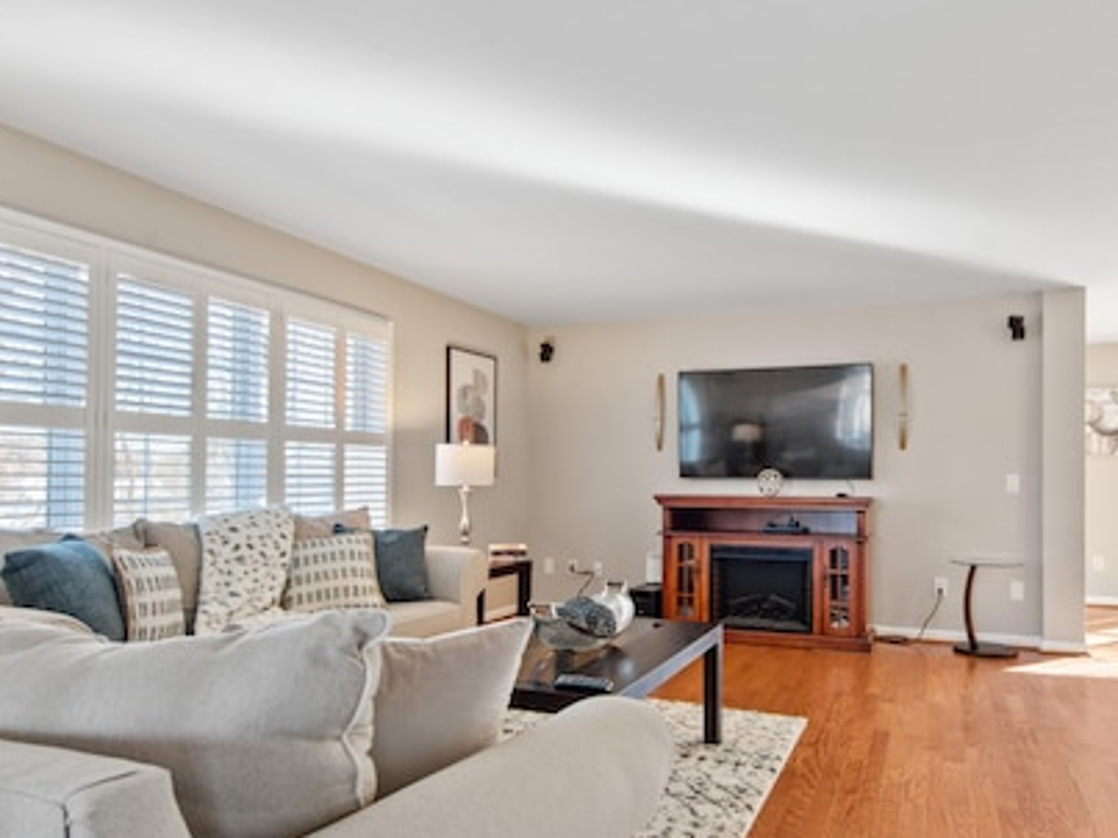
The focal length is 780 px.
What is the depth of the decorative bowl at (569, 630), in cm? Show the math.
Edge pixels: (534, 611), (608, 644)
Physical size ≈ 26.6 cm
Size in pixels = √((608 − 534)² + (644 − 611)²) = 81 px
Distance = focal length × physical size ÷ size in pixels = 780 × 26.6 ÷ 81 = 256.1 cm
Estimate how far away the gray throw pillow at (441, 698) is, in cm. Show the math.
Edge pixels: (391, 637), (390, 794)
Physical size ≈ 21.5 cm
Size in pixels = √((391 − 390)² + (794 − 637)²) = 157 px
Distance = focal length × physical size ÷ size in pixels = 780 × 21.5 ÷ 157 = 106.8 cm
